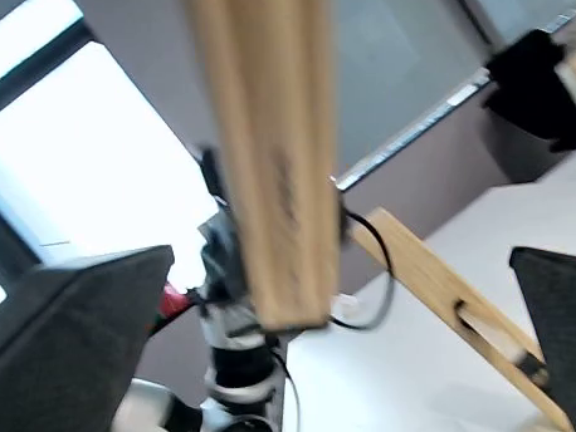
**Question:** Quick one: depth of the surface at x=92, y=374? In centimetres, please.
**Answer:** 6.4

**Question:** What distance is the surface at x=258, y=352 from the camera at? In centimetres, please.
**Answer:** 37.0

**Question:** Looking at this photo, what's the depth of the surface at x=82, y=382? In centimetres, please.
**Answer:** 6.2

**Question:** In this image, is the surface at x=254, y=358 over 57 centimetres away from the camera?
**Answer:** No.

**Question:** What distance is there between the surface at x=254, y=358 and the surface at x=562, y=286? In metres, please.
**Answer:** 0.342

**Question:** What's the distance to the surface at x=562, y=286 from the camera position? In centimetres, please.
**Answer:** 6.6

